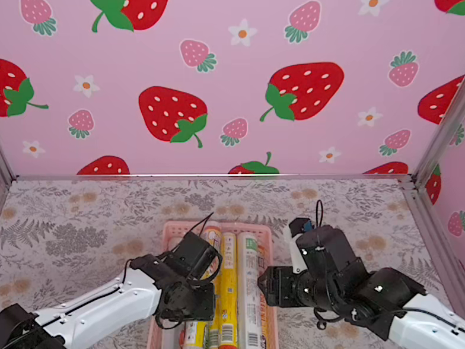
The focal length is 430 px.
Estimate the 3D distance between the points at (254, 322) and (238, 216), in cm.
35.6
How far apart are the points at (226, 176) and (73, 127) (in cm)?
44.7
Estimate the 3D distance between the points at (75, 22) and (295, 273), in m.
0.705
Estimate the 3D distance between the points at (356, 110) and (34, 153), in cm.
87.5
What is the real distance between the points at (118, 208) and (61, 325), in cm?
69.9
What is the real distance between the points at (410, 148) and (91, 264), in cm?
91.7
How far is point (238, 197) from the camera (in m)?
1.197
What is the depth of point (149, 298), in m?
0.596
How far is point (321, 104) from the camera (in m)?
1.103
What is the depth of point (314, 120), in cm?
113.1
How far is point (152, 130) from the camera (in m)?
1.162
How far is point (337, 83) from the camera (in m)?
1.059
